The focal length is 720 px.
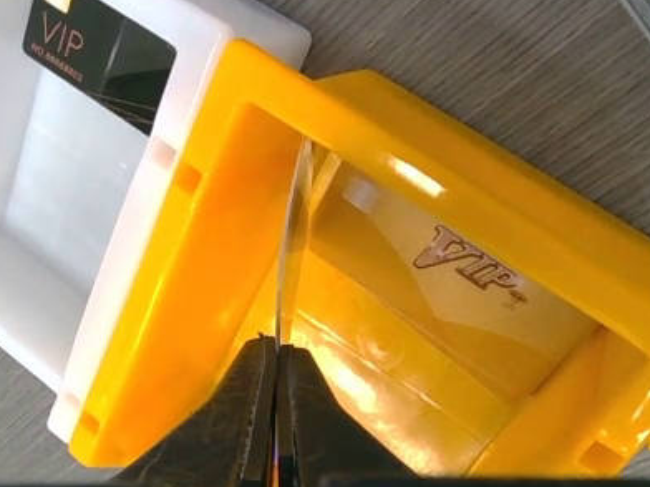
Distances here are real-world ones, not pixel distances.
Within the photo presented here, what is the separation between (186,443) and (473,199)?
8.6cm

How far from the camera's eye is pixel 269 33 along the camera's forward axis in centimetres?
20.5

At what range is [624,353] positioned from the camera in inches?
6.38

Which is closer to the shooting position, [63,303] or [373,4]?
[373,4]

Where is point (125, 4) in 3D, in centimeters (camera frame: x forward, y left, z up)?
(16.8, 4.7, 5.6)

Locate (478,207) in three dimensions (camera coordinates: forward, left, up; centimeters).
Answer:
(14.9, -3.1, 0.7)

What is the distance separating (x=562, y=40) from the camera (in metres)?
0.206

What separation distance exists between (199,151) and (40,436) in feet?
0.809

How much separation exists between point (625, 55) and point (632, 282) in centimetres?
8.4

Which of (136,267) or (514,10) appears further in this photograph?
(514,10)

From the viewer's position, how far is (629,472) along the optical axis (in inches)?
9.13

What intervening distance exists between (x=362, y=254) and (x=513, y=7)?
84 millimetres

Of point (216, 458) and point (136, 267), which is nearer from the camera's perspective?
point (216, 458)

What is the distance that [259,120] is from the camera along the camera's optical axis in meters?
0.170

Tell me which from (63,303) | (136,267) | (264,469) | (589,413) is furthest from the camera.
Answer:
(63,303)

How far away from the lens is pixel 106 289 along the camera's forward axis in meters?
0.195

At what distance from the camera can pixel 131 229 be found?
0.185m

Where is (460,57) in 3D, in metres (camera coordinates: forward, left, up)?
(0.218, -0.040, 0.055)

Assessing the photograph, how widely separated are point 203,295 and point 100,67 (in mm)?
94

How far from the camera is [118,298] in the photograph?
194 millimetres

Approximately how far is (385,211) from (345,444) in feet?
0.456

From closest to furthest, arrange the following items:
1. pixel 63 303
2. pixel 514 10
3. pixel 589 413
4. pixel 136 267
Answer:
1. pixel 589 413
2. pixel 136 267
3. pixel 514 10
4. pixel 63 303

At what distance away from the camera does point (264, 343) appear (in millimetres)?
135
